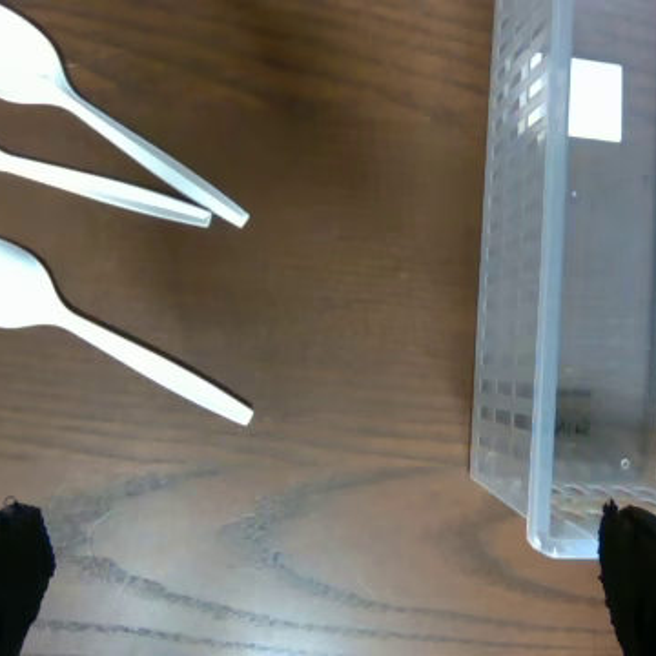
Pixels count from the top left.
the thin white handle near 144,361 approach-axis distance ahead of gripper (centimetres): 17.6
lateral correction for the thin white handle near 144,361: left
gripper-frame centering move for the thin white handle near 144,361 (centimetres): left by 8.3; down by 6.6
